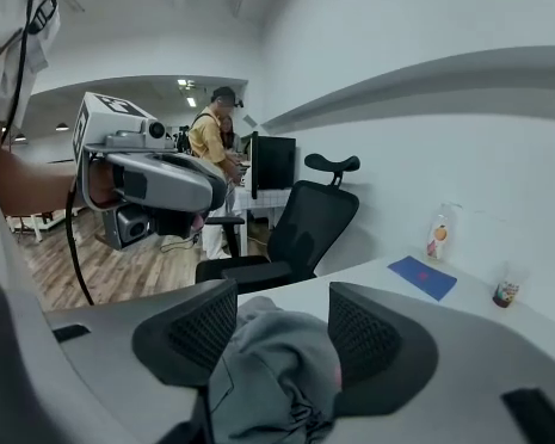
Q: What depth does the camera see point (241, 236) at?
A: 1.87 m
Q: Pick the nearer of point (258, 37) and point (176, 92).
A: Point (258, 37)
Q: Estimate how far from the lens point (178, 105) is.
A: 4.37 m
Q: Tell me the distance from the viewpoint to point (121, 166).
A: 0.12 m
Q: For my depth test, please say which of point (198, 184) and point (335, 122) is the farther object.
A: Point (335, 122)
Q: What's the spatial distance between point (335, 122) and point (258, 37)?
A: 2.28 m
